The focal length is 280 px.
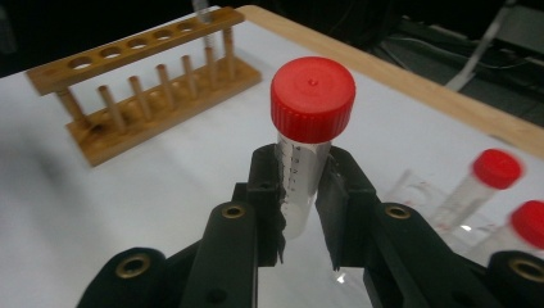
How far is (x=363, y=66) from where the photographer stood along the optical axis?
1.556 ft

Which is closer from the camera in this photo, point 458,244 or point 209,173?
point 458,244

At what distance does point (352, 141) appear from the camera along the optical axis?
33.0 centimetres

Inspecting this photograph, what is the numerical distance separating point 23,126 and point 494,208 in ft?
1.729

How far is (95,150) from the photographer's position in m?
0.290

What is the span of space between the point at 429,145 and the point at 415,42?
1.768 metres

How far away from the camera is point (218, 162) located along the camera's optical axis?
305 mm

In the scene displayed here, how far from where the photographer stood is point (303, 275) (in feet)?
0.751

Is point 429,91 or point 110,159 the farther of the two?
point 429,91

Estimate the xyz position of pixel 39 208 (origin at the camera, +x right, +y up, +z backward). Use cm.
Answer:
(-21.8, -5.2, -26.0)

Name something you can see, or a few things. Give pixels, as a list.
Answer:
- clear tube [302, 173]

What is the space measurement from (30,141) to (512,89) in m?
1.962

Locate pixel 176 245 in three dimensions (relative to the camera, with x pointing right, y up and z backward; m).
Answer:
(-0.083, -0.080, -0.241)

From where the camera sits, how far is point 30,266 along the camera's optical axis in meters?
0.225

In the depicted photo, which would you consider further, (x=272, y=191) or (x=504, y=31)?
(x=504, y=31)

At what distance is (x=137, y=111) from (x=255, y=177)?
0.299 m

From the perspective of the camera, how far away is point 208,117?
0.351 meters

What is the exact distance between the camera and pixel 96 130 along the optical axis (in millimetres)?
309
